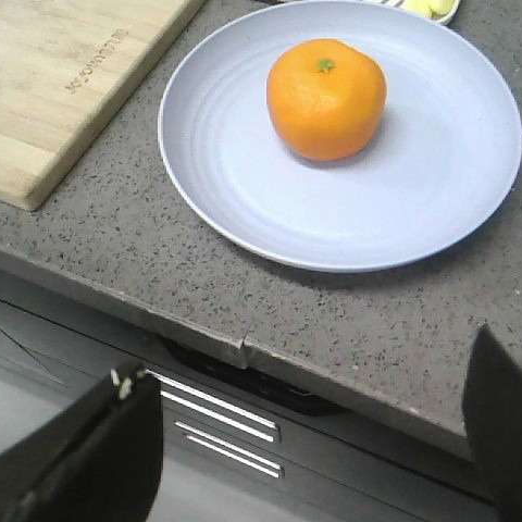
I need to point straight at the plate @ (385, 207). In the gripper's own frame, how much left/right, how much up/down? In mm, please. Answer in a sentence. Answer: Move 50 mm right and 23 mm down.
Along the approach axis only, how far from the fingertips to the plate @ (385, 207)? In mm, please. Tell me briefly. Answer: Estimated 226 mm.
